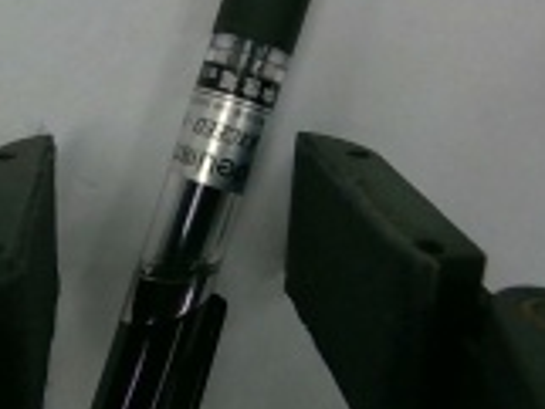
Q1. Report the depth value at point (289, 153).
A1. The distance from the camera to point (289, 153) is 11.3cm.

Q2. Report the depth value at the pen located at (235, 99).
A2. The distance from the camera to the pen located at (235, 99) is 10.3cm.

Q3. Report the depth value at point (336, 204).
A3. The distance from the camera to point (336, 204) is 8.6cm.

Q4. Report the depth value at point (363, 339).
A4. The distance from the camera to point (363, 339) is 8.3cm.

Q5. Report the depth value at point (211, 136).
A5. The distance from the camera to point (211, 136) is 10.3cm.

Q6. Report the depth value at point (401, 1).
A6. The distance from the camera to point (401, 1) is 11.3cm.

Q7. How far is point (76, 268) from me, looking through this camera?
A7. In camera coordinates, point (76, 268) has a depth of 11.0cm.

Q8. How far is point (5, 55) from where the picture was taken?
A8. The depth of point (5, 55) is 10.4cm.

